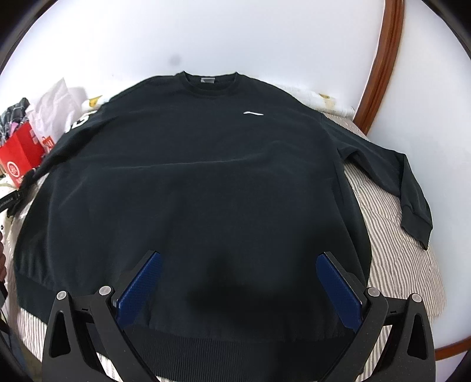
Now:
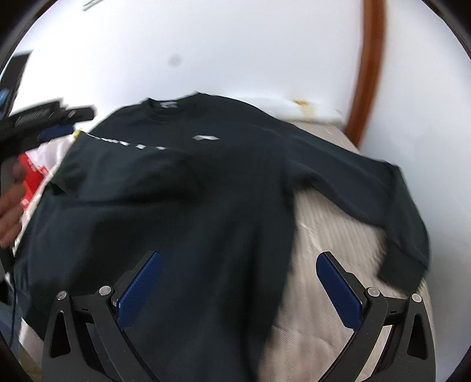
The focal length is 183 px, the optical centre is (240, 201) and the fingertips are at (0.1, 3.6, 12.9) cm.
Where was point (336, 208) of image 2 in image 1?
[368, 179]
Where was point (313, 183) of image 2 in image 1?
[354, 158]
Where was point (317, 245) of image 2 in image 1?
[360, 202]
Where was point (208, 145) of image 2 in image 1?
[250, 122]
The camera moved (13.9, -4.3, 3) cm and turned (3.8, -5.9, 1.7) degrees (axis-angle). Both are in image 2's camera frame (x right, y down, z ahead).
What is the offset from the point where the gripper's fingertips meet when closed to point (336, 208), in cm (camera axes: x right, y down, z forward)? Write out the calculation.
Match in image 1: (368, 179)
Lens distortion: too large to triangulate
Estimated depth ≈ 24.1 cm
Right of the camera ≈ 14.1 cm
Down from the camera ≈ 1.0 cm
Offset = (right, down, depth) - fingertips = (14.1, 1.0, 24.1) - (0.1, 3.6, 12.9) = (14.0, -2.6, 11.2) cm
Is that point where the fingertips would close? no
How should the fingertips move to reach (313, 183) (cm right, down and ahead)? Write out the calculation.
Match in image 1: (354, 158)
Lens distortion: too large to triangulate
Estimated depth ≈ 25.3 cm
Right of the camera ≈ 10.7 cm
Down from the camera ≈ -2.6 cm
Offset = (right, down, depth) - fingertips = (10.7, -2.6, 25.3) - (0.1, 3.6, 12.9) = (10.6, -6.2, 12.4) cm
Is that point where the fingertips would close? no
